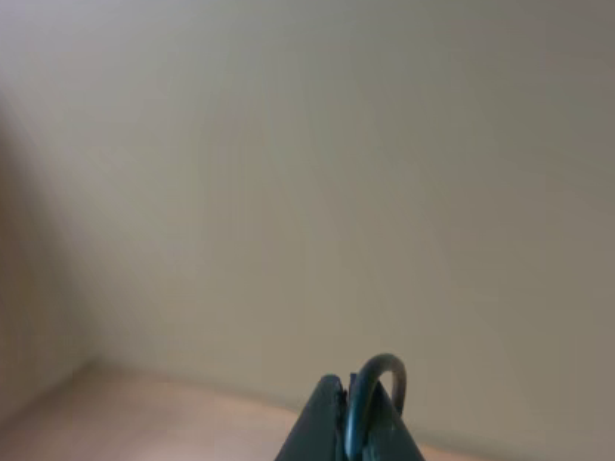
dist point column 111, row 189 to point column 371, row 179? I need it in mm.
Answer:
465mm
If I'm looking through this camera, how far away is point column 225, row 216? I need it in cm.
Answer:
72.5cm
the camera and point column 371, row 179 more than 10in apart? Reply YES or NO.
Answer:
YES
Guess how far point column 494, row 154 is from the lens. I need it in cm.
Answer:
50.1cm
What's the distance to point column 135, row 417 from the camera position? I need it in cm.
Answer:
91.3cm
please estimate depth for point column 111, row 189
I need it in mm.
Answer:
822mm
